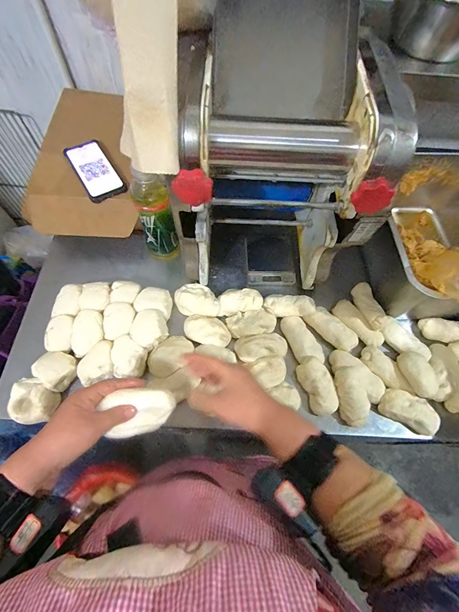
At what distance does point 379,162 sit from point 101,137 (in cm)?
63.5

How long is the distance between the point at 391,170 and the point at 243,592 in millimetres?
422

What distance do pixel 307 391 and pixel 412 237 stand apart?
0.42m

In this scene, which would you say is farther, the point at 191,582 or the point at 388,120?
the point at 388,120

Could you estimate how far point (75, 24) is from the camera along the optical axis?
67.1cm

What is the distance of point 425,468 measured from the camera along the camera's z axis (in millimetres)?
1229

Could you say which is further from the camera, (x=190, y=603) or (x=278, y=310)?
(x=278, y=310)

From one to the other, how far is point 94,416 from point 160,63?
388 mm

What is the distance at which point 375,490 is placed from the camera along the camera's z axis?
27.8 cm

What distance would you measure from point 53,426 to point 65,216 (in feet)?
1.57

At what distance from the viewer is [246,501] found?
0.34 meters

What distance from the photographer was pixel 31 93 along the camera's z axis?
33.75 inches

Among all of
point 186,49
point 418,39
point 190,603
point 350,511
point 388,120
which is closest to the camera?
point 190,603

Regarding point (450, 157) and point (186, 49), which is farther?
point (450, 157)

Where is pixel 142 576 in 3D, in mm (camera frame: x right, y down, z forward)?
(-60, 189, 205)

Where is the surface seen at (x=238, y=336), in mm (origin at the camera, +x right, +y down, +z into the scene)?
(16, 59, 566)

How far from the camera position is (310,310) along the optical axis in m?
0.58

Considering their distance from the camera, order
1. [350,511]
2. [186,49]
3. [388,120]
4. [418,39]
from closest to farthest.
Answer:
[350,511], [388,120], [186,49], [418,39]

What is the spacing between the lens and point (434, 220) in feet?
2.40

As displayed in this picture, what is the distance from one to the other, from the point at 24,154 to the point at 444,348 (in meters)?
1.35

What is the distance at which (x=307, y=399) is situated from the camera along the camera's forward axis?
54.0cm

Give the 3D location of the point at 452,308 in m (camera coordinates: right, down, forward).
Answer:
(0.447, 0.004, 0.587)

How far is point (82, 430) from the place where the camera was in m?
0.35
